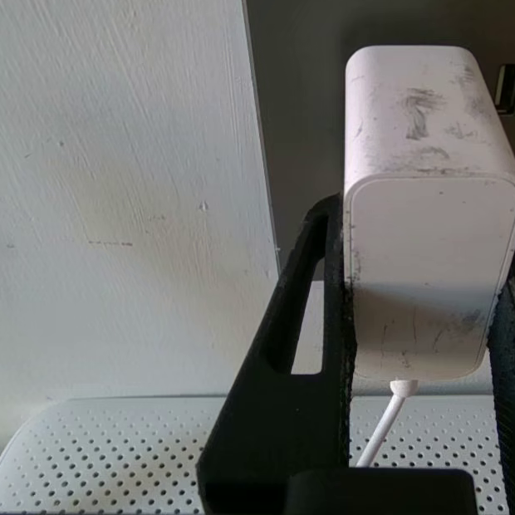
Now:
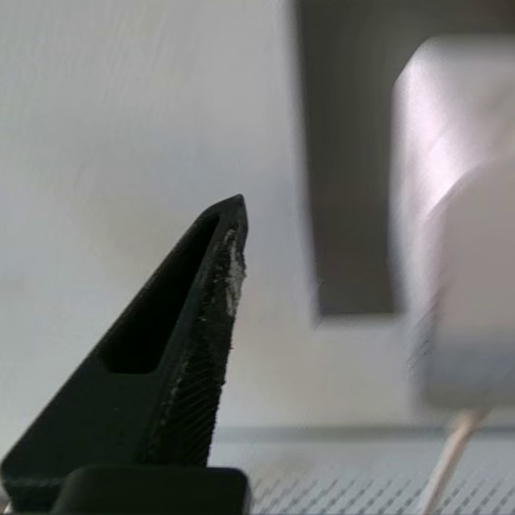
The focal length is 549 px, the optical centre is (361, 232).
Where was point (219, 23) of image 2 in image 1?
[185, 4]
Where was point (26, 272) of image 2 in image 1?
[14, 237]
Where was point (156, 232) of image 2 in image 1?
[134, 198]
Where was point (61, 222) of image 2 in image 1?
[46, 188]
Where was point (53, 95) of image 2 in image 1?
[38, 70]
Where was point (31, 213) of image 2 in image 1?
[19, 180]
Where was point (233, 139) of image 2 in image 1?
[201, 110]
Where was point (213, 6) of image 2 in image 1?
out of view
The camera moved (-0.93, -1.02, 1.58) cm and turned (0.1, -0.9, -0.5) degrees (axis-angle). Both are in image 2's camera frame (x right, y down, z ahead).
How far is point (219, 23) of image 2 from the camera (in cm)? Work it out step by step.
In image 1: (185, 4)
Lens distortion: small
Without the rotation = (185, 4) rotated by (-0.1, 0.9, 0.5) degrees = (197, 5)
Shift in x = 197 - 219 = -22 px
Pixels from centre = 197 - 361 = -164 px
Depth = (focal length · move right - pixels from centre · move ahead) / shift = (549 · (-0.93) - (-164) · 1.58) / (-22) = (-510.57 - (-259.12)) / (-22) = -251.45 / (-22) = 11.4 cm
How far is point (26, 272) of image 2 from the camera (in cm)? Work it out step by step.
In image 1: (14, 237)
Lens distortion: small
Without the rotation = (14, 237) rotated by (-0.1, 0.9, 0.5) degrees = (26, 235)
Shift in y = 235 - 272 = -37 px
Pixels from centre = 235 - 232 = 3 px
Depth = (focal length · move down - pixels from centre · move ahead) / shift = (549 · (-1.02) - 3 · 1.58) / (-37) = (-559.98 - 4.74) / (-37) = -564.72 / (-37) = 15.3 cm
